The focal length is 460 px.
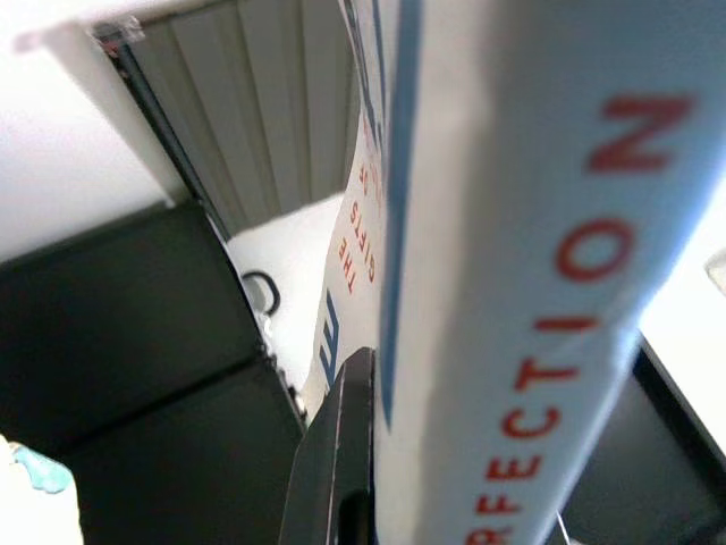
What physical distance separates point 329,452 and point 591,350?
0.145 ft

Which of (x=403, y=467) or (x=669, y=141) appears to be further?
(x=403, y=467)

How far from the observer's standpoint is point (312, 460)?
7.1 cm

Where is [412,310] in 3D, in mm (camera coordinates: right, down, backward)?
(5, 4, -45)

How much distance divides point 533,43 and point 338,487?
2.27 inches

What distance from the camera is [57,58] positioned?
0.757m

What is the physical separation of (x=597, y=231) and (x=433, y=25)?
0.066 ft

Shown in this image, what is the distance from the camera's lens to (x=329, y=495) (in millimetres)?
63

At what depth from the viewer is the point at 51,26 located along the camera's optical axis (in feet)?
2.345

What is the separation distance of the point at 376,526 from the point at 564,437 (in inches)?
1.29

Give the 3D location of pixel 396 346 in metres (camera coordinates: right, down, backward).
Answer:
(0.003, 0.009, -0.053)

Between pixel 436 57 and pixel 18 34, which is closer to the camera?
pixel 436 57

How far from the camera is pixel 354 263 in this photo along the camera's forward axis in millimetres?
126

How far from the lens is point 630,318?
0.037 m

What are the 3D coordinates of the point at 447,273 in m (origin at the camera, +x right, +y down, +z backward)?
(0.007, 0.000, -0.037)

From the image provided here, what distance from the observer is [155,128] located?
2.904ft

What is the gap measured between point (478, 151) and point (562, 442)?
0.088ft

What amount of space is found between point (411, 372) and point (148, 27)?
88.3 cm

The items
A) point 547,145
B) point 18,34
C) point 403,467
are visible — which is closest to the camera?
point 547,145

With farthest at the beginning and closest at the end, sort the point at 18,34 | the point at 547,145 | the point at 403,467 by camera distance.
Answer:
the point at 18,34 → the point at 403,467 → the point at 547,145

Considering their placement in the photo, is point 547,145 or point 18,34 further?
point 18,34

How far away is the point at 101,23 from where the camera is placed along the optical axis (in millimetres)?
734

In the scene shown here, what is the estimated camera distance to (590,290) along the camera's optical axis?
35 millimetres
